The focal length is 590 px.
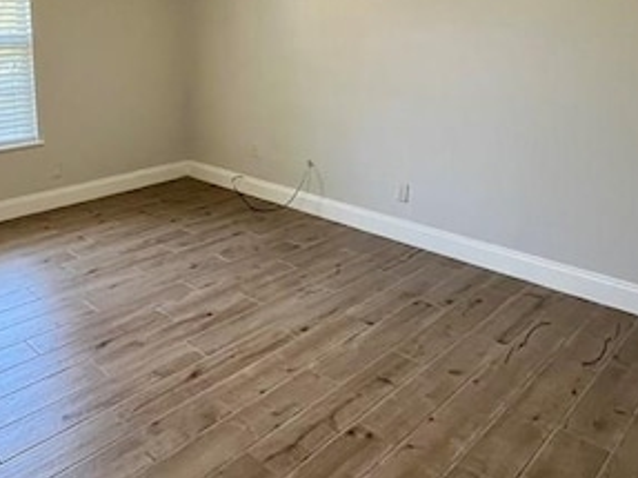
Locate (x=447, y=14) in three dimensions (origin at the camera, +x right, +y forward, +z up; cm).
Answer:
(71, 351, 131)

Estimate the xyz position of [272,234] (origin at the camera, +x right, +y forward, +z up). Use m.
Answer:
(-0.34, 4.05, 0.05)

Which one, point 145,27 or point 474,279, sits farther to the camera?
point 145,27

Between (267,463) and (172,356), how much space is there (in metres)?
0.70

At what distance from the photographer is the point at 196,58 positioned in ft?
15.8

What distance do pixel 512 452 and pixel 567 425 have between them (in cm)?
30

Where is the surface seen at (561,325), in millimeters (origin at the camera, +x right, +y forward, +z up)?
(1053, 3261, -353)

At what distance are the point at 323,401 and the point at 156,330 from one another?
0.84 metres

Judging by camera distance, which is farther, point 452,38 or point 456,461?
point 452,38

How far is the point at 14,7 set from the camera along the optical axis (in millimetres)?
3548

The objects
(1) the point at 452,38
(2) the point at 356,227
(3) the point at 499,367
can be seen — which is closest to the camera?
(3) the point at 499,367

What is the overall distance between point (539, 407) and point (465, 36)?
1952 mm

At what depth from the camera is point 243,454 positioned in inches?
84.6

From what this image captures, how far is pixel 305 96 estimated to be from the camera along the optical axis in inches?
168

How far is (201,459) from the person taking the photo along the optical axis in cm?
210

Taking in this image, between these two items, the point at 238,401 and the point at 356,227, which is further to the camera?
the point at 356,227

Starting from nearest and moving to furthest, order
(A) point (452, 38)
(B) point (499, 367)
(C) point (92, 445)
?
(C) point (92, 445) < (B) point (499, 367) < (A) point (452, 38)

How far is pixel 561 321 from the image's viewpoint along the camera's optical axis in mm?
3305

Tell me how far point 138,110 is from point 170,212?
3.23 feet

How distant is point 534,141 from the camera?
3.48 meters

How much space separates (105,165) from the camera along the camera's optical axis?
177 inches

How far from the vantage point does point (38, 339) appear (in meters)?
2.61

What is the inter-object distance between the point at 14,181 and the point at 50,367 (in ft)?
6.67
